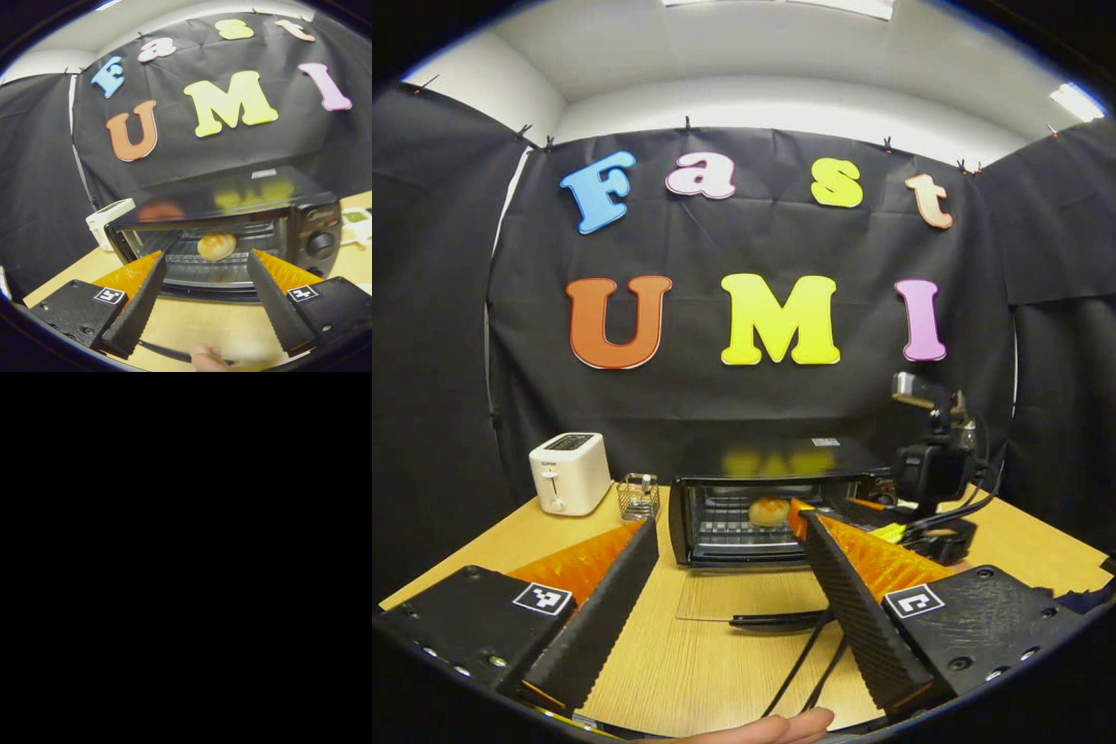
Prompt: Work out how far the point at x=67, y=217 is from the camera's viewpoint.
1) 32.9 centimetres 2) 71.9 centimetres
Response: 2

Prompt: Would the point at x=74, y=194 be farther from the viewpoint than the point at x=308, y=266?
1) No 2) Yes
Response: 2

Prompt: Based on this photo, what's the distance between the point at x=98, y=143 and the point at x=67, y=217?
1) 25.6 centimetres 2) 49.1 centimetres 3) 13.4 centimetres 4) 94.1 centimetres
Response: 2

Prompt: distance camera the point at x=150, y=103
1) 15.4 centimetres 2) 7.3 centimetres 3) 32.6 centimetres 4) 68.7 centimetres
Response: 4

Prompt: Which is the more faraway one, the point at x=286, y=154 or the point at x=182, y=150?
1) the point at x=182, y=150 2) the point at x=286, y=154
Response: 1

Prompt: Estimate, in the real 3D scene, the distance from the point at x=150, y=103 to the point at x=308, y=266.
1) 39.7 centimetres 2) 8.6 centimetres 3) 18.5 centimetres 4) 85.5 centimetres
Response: 4

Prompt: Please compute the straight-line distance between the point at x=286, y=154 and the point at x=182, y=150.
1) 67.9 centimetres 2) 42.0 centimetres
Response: 2

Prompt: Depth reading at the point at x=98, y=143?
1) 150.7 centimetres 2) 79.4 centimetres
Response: 2

